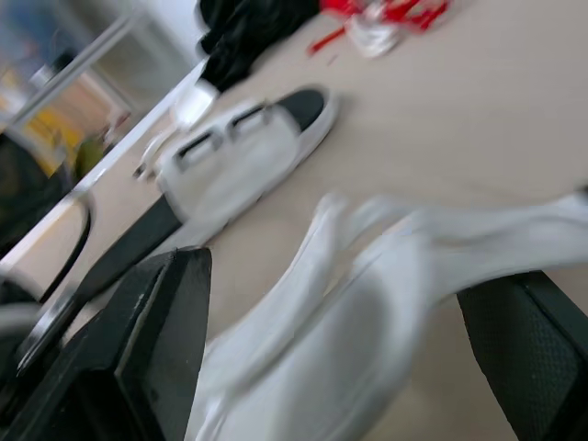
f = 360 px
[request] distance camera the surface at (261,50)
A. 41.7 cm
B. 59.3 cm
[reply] B
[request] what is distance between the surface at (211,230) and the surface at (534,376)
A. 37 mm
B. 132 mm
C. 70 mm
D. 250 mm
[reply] D
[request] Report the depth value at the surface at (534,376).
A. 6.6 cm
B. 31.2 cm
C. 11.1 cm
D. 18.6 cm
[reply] A
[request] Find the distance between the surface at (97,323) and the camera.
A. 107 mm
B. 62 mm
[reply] B
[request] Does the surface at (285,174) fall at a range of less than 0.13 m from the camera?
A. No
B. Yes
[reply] A
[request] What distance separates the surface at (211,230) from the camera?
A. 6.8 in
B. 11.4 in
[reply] B
